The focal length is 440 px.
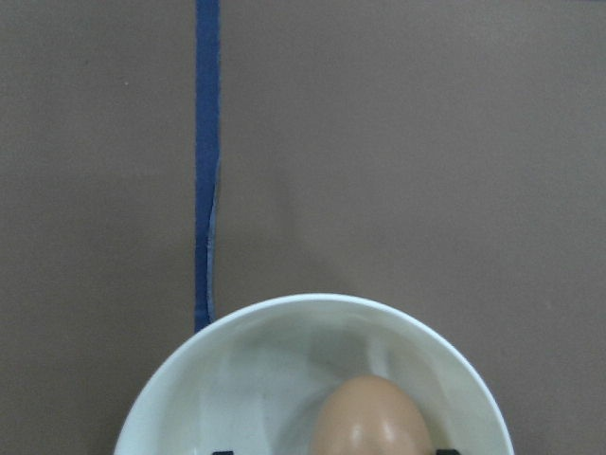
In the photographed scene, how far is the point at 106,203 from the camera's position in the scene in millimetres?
176

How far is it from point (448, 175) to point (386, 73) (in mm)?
50

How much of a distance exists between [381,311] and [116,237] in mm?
107

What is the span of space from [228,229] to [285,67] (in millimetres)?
71

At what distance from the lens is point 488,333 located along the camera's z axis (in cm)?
18.3

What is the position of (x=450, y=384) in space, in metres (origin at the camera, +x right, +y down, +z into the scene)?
(0.053, 0.056, 0.160)

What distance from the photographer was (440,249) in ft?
0.602

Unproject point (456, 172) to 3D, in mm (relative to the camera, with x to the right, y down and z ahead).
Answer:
(64, -24, 185)

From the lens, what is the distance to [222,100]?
0.181m

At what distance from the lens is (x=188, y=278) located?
6.97 inches

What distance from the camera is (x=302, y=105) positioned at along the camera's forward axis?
0.183 m

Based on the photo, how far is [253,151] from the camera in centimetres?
18.1

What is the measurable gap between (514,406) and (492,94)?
13.1 centimetres

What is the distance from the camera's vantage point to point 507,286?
0.185 meters

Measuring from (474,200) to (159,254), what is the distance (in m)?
0.132

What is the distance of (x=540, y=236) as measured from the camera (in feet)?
0.612

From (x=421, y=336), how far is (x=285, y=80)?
0.376 feet

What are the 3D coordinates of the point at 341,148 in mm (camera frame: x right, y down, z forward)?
(16, -34, 183)
